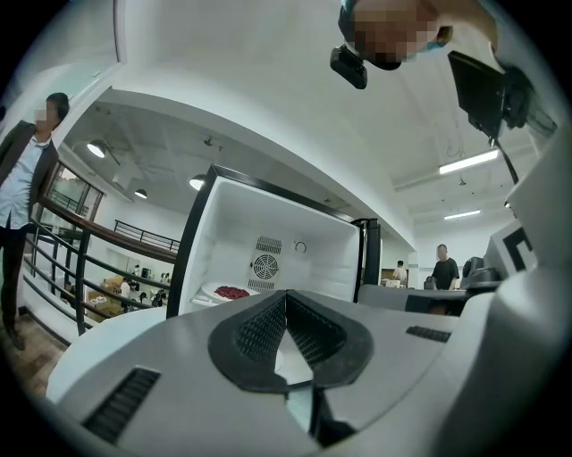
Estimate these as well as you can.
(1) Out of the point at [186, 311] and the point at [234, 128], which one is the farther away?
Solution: It's the point at [234, 128].
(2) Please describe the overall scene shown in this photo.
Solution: A wide-angle camera looks over a gripper towards an open, white-lined compartment with a fan vent at the back and a dish of red items inside. The setting is a bright indoor space with white walls, ceiling lights and a dark railing on the left. Several people are visible, including one in a dark jacket standing on the left and another leaning in at the top.
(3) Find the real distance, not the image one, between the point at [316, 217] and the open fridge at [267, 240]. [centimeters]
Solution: Just about 20.2 cm.
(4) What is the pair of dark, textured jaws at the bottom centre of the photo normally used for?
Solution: Gripping and holding objects.
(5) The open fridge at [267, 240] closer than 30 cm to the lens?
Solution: no
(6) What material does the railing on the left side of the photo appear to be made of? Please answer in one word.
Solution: Metal
